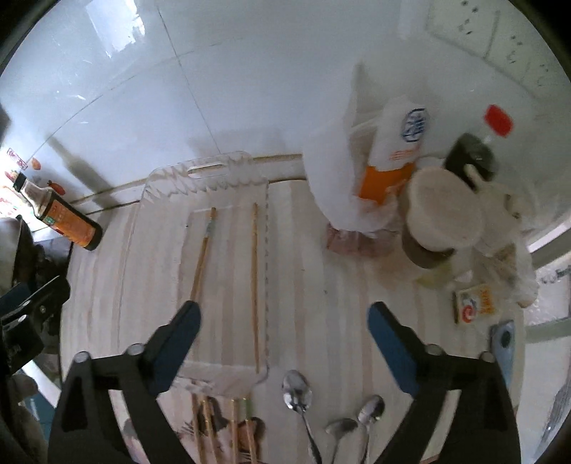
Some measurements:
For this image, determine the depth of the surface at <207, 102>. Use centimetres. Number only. 21
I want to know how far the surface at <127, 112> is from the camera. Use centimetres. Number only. 20
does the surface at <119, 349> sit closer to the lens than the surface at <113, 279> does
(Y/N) Y
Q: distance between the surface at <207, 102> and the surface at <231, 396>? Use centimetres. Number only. 37
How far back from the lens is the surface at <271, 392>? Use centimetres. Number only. 23
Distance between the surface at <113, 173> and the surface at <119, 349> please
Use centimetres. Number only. 31
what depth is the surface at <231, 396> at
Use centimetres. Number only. 23
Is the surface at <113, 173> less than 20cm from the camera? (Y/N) N
